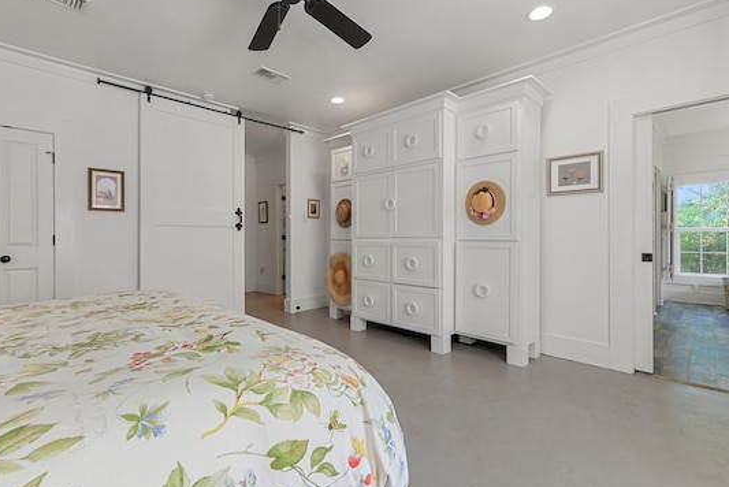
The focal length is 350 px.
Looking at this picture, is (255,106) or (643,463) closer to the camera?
(643,463)

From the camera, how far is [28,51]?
2.78m

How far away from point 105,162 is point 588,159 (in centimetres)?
429

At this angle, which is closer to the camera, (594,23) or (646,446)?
(646,446)

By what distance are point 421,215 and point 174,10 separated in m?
2.44

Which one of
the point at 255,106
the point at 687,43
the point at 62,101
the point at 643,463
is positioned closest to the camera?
the point at 643,463

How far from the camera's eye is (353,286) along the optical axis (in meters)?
3.88

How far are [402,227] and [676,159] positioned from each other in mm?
5053

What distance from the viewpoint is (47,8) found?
230cm

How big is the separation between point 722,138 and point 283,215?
6.74m

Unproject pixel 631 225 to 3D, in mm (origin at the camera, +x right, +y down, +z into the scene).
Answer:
(2017, -143, 2687)

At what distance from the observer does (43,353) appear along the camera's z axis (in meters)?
1.00

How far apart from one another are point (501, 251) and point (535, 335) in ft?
2.64

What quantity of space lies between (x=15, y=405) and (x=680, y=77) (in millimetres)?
3740

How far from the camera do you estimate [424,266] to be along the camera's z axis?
322 cm

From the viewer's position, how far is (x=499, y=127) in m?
2.88

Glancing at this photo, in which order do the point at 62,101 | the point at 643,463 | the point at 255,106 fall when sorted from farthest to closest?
1. the point at 255,106
2. the point at 62,101
3. the point at 643,463

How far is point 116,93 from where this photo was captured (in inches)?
129

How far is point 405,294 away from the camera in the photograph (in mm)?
3379

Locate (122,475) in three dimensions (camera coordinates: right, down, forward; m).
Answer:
(-0.41, 0.39, 0.59)

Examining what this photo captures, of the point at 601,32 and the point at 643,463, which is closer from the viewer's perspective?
the point at 643,463

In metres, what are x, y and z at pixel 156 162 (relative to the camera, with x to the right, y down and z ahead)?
(-2.15, -0.84, 3.53)

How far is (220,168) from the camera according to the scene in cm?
401
